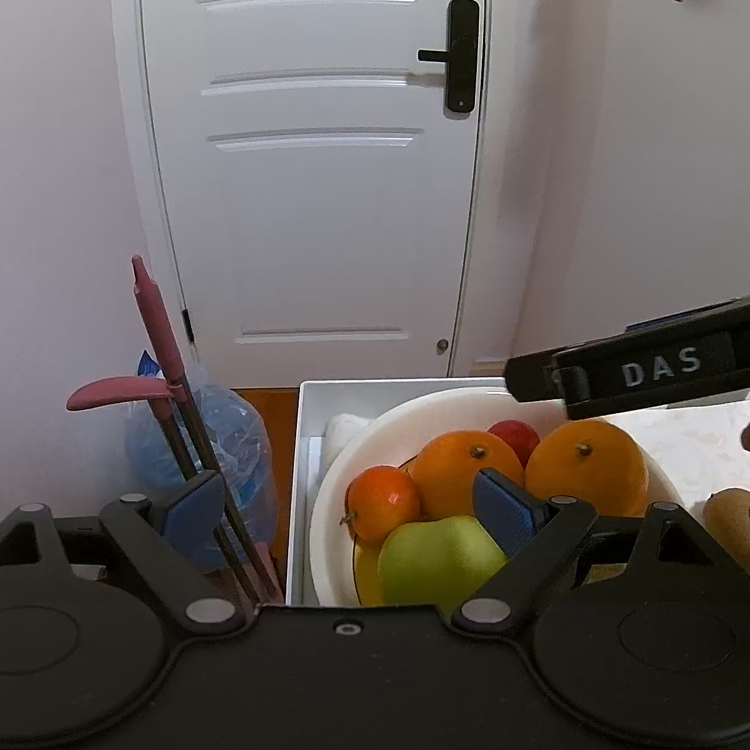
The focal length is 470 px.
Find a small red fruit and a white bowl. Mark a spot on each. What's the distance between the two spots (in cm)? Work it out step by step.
Small red fruit: pixel (380, 500), depth ≈ 20.7 cm
White bowl: pixel (409, 427), depth ≈ 26.1 cm
Difference in the image plane ≈ 3.3 cm
Depth difference = 26.1 - 20.7 = 5.4 cm
Total distance = √(difference in the image plane² + depth difference²) = √(3.3² + 5.4²) = 6.3 cm
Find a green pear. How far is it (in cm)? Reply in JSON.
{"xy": [429, 562], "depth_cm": 16.6}
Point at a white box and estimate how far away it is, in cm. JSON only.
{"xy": [322, 399], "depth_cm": 27.3}
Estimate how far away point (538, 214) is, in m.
1.097
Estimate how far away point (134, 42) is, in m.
0.772
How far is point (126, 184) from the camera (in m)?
0.952
